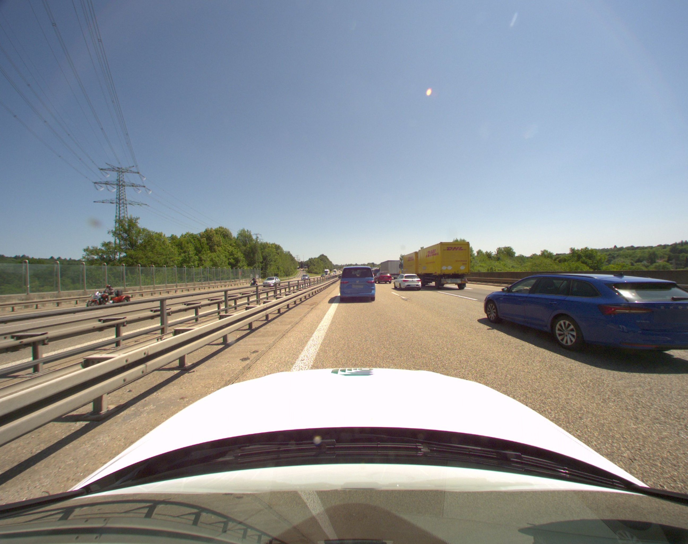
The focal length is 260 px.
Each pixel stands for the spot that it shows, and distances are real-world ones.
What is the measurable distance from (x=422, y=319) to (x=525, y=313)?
110 inches

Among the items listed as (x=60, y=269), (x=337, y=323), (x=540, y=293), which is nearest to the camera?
(x=540, y=293)

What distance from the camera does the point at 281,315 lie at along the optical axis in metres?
8.68

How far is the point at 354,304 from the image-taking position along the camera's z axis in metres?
12.2

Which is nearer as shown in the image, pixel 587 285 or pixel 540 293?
pixel 587 285

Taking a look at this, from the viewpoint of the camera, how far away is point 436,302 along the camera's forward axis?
1255 centimetres

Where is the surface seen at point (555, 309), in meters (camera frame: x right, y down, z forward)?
(4.21, 0.78, 5.24)

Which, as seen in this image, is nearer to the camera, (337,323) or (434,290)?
(337,323)

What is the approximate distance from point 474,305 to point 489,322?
4110mm

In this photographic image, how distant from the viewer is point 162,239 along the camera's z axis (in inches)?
2587

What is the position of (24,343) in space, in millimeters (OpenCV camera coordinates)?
(-4690, 1033, 3717)

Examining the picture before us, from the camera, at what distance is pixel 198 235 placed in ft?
231

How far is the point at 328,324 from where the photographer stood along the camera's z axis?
754 centimetres

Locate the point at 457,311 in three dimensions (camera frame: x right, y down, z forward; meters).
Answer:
(4.12, 1.53, 9.74)

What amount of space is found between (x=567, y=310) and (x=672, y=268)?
15075mm

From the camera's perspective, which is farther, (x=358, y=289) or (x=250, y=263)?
(x=250, y=263)

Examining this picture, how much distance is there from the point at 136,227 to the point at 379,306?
67.4 m

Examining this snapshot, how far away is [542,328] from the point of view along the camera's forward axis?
18.4 feet

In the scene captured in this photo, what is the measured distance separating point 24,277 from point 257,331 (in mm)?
25608

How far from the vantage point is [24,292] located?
62.9 feet

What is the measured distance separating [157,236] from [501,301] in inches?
3115

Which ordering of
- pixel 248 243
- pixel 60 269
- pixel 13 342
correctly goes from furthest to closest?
1. pixel 248 243
2. pixel 60 269
3. pixel 13 342

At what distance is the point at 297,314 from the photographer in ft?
29.3
